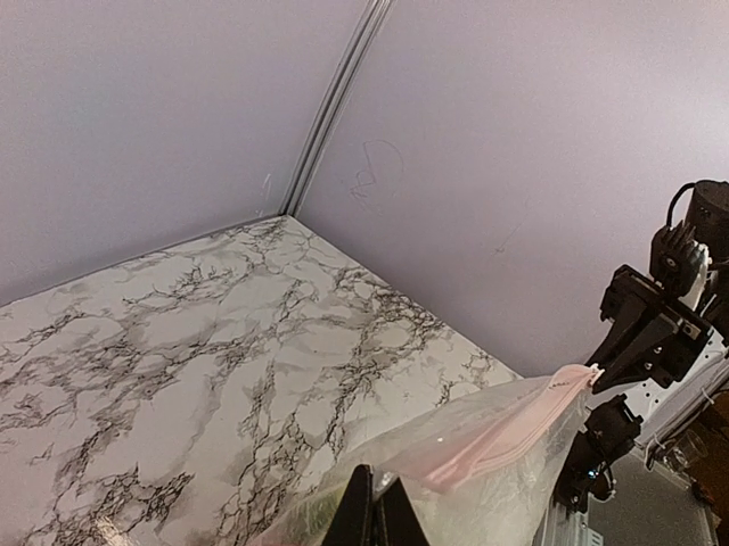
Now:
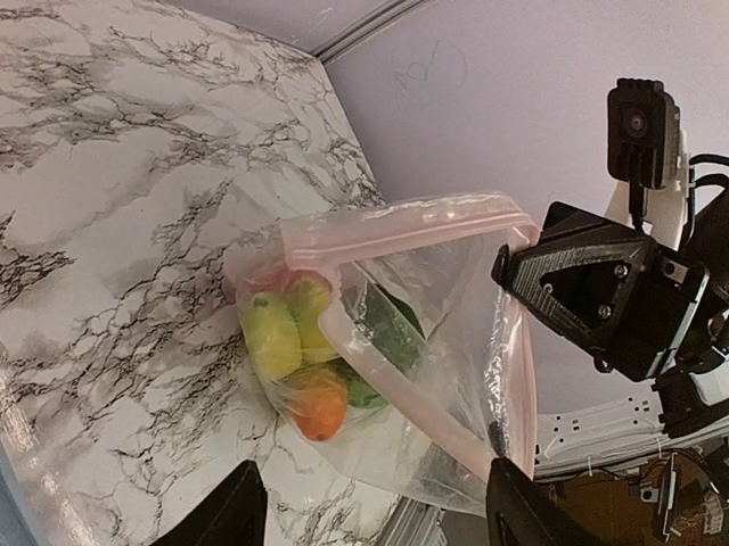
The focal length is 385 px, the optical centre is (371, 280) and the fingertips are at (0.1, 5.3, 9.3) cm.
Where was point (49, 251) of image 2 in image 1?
[174, 477]
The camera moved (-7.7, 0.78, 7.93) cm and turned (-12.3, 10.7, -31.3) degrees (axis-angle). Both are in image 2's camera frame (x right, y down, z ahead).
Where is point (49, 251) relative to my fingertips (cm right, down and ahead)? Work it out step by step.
In image 1: (174, 477)
Lens distortion: too large to triangulate
Depth ≈ 19.9 cm
Right of the camera ≈ -22.1 cm
Down from the camera ≈ -2.0 cm
Offset = (right, down, depth) - fingertips = (-22.1, -2.0, 19.9) - (0.1, 5.3, 9.3) = (-22.2, -7.3, 10.6) cm
If I closed now, would that point be between the fingertips? no
